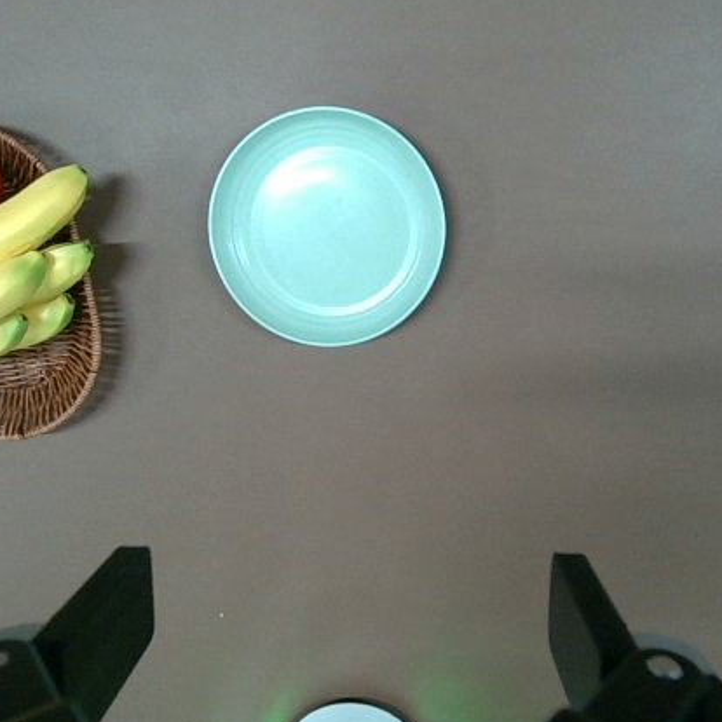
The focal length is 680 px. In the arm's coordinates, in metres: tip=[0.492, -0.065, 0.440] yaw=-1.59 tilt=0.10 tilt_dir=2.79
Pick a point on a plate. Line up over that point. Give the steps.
Plate: at (326, 210)
Where the gripper would land: (400, 318)
Offset right in the picture ≈ -0.062 m
Offset up in the picture ≈ 0.092 m
Picture right, in the arm's axes = (cos(yaw), sin(yaw)) = (cos(-1.59), sin(-1.59)) = (-0.019, -1.000)
Picture up, in the arm's axes = (-sin(yaw), cos(yaw)) = (1.000, -0.019)
Move = offset right × picture right + offset up × picture up = -0.062 × (-0.019, -1.000) + 0.092 × (1.000, -0.019) = (0.093, 0.060) m
Target = tip + move = (0.492, -0.065) + (0.093, 0.060) = (0.585, -0.005) m
Length of the move = √(0.093² + 0.060²) = 0.111 m
Lined up already (within 0.02 m)? 0.111 ≥ 0.02, so no
